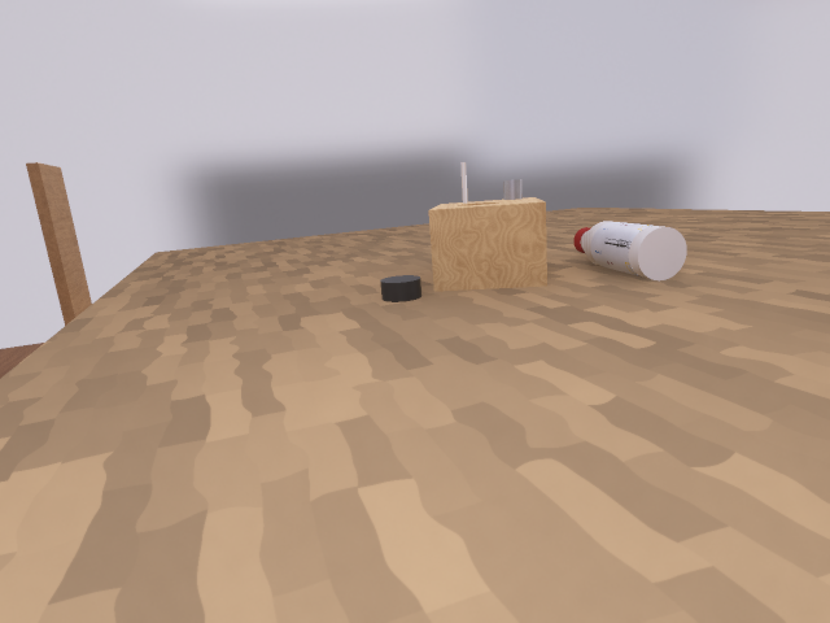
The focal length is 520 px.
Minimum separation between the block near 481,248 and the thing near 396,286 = 0.7 inches
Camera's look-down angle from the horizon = 14°
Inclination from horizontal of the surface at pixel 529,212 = 90°
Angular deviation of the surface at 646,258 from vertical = 0°
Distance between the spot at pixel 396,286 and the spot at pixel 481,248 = 3.6 inches
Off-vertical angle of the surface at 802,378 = 90°
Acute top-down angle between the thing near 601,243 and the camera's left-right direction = 80°
